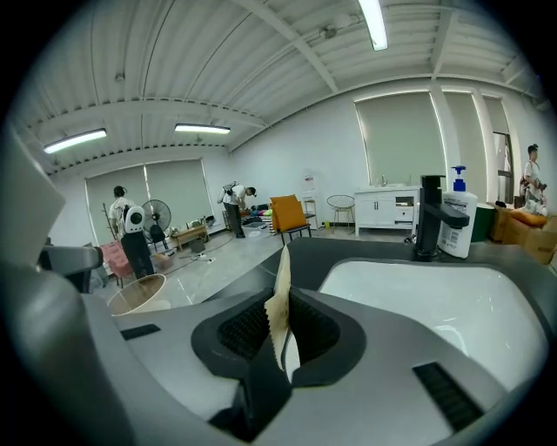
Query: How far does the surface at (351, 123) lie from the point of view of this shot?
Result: 2.051 meters or so.
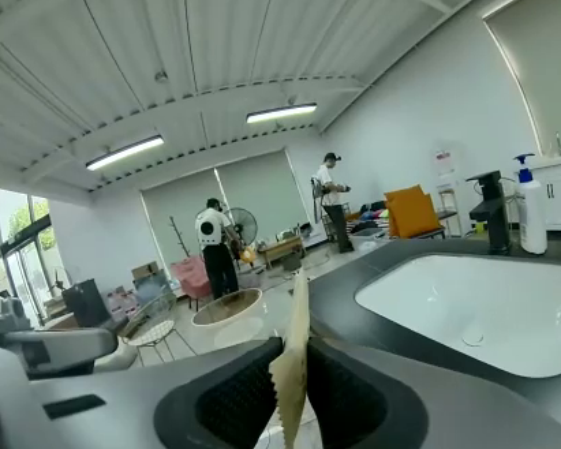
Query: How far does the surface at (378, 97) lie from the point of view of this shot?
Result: 3.176 meters or so.
